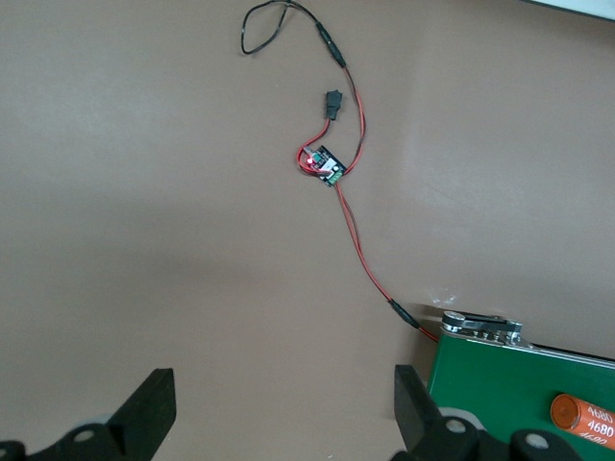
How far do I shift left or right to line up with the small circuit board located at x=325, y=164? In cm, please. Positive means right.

+3.0

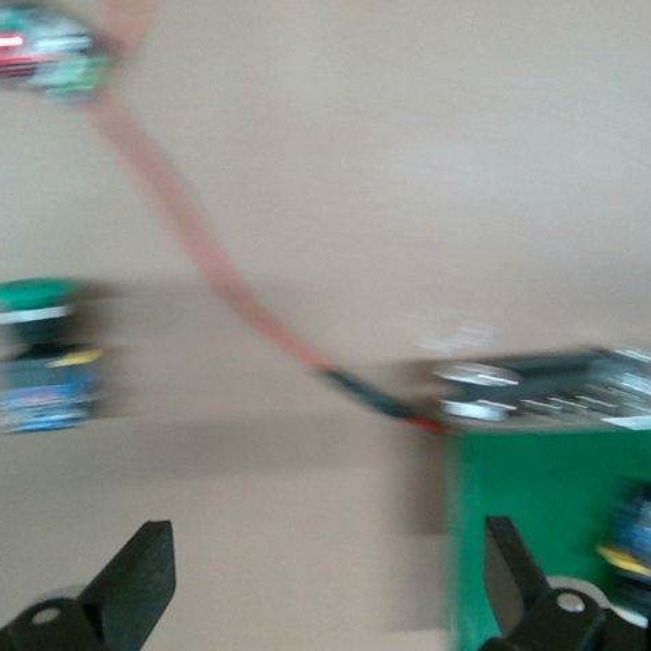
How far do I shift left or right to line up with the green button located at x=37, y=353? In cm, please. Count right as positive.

-15.9

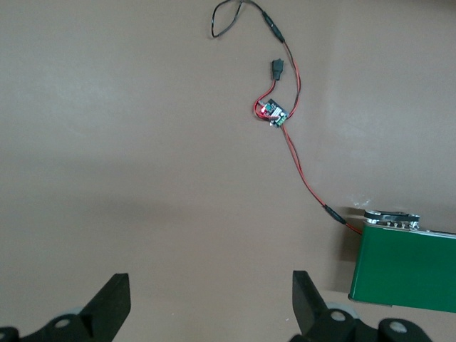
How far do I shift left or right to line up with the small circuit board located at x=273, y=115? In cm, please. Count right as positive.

+9.5

